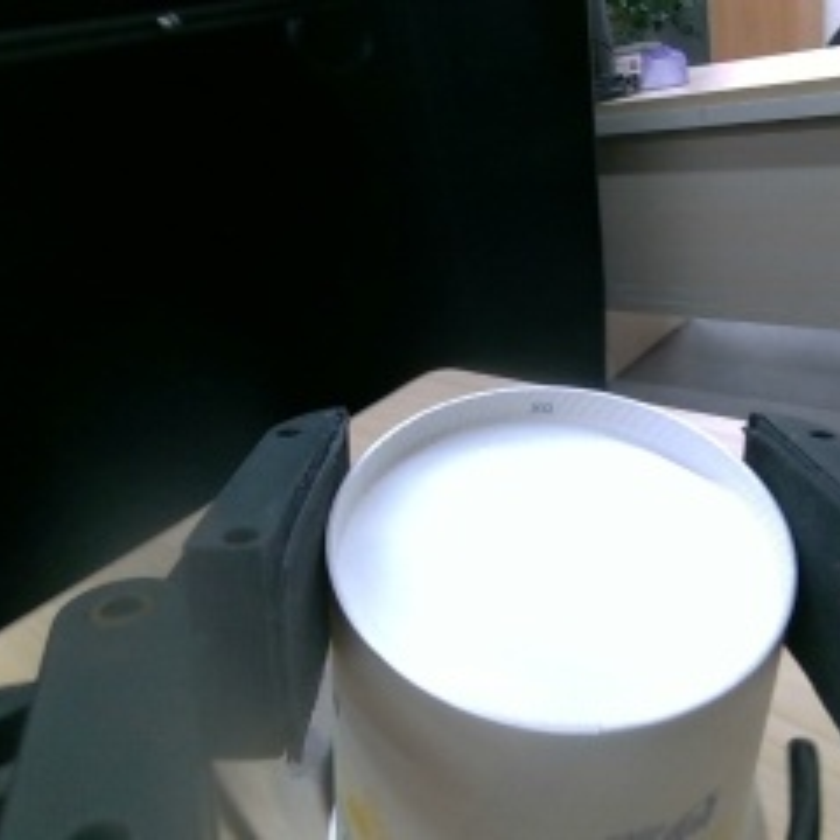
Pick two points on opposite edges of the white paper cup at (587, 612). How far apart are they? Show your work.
Real size ≈ 4.6 cm
Endpoints: (337, 612), (789, 612)
Apparent size = 789 - 337 = 452 px
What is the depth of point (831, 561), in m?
0.080
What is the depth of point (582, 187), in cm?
137.1
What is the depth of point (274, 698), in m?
0.072
